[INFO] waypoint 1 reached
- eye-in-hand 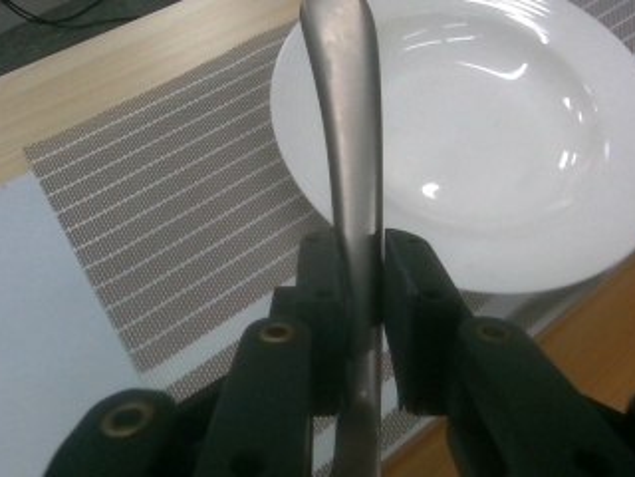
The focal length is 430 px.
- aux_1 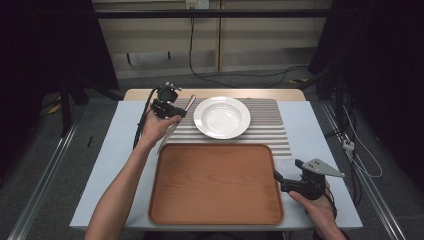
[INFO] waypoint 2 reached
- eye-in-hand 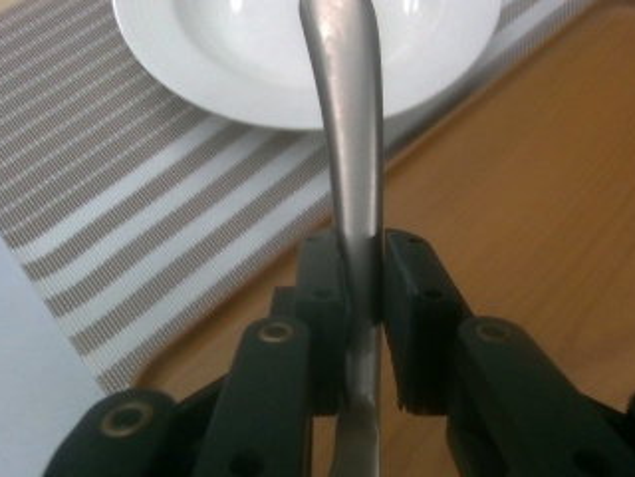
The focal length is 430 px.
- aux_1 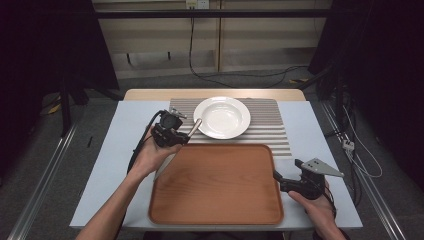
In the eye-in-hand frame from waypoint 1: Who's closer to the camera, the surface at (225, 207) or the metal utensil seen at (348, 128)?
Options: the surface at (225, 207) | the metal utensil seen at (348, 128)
the metal utensil seen at (348, 128)
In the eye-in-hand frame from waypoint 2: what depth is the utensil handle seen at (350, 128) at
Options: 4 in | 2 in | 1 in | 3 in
4 in
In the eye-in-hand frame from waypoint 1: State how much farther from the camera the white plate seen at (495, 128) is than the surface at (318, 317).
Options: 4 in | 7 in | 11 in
7 in
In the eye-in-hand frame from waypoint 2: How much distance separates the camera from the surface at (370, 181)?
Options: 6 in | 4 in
4 in
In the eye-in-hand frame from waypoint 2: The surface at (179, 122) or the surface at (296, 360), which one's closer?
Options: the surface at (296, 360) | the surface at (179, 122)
the surface at (296, 360)
